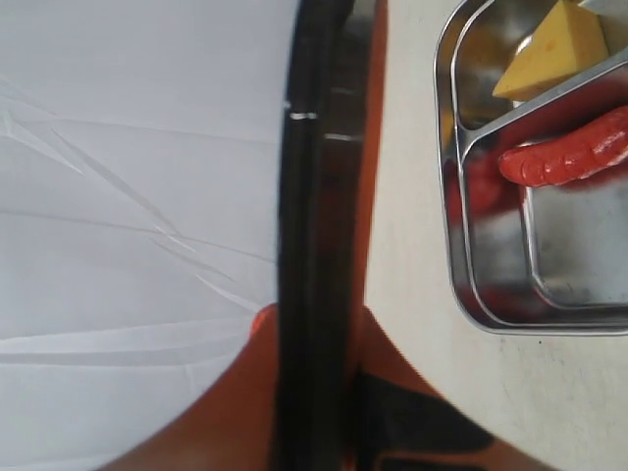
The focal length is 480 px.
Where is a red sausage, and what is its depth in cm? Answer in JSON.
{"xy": [565, 159], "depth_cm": 28.7}
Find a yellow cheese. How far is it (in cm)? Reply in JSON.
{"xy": [567, 44], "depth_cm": 28.6}
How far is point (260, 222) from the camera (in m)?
0.709
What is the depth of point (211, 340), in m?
0.661
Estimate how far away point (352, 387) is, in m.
0.082
